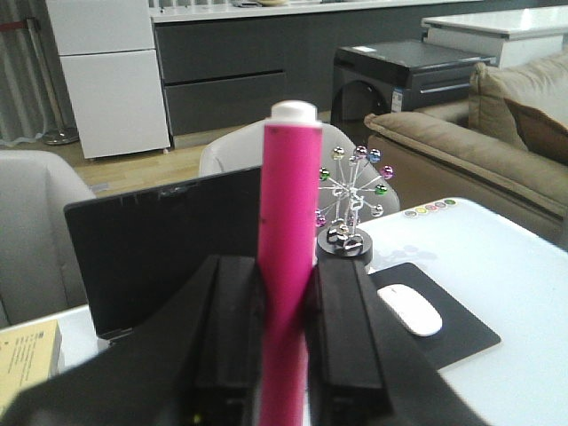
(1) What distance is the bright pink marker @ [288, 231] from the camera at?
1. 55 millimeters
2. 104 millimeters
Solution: 2
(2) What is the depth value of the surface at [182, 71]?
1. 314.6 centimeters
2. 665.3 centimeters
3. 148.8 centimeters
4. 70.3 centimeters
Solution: 1
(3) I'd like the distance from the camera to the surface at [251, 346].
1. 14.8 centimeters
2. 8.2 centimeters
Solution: 2
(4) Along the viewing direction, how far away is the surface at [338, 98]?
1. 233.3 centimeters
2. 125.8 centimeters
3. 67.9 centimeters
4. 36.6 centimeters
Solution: 1
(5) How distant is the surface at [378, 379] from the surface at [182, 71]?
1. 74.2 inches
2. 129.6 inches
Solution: 2
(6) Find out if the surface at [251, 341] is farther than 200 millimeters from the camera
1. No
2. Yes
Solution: 1
